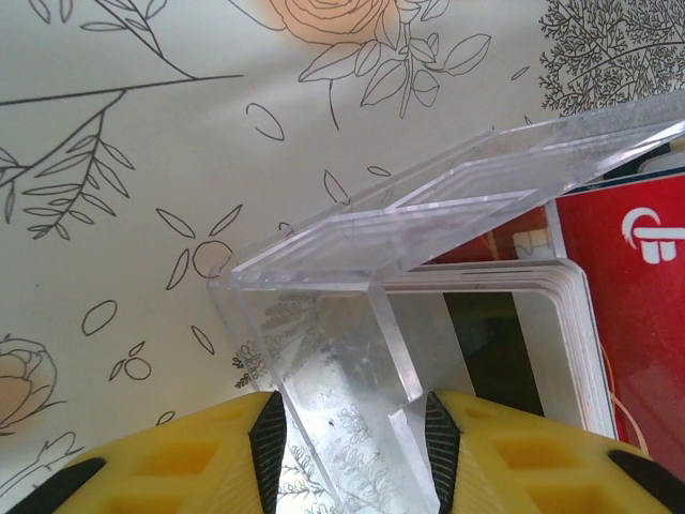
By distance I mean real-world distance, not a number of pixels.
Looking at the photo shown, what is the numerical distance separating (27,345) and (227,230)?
0.146ft

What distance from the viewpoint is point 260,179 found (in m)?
0.098

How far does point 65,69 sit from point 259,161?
0.132ft

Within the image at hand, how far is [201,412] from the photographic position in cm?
7.8

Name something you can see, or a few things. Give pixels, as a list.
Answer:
- stand (343, 354)
- red card (632, 311)

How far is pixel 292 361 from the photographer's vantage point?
107mm

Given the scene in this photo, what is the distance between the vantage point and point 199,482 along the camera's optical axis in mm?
57

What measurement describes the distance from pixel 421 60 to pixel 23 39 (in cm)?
9.0

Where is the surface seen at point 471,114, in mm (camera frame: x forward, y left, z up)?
(125, -38, 43)

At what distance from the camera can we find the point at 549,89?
0.139 metres

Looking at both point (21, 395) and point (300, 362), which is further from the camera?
point (300, 362)

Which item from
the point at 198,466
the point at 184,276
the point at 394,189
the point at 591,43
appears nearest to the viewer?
the point at 198,466

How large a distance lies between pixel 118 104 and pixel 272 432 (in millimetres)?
72

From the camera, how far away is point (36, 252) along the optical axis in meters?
0.079

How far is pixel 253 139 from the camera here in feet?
0.315

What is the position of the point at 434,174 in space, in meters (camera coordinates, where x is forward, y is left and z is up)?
(0.117, -0.025, 0.023)

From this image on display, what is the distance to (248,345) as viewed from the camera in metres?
0.101
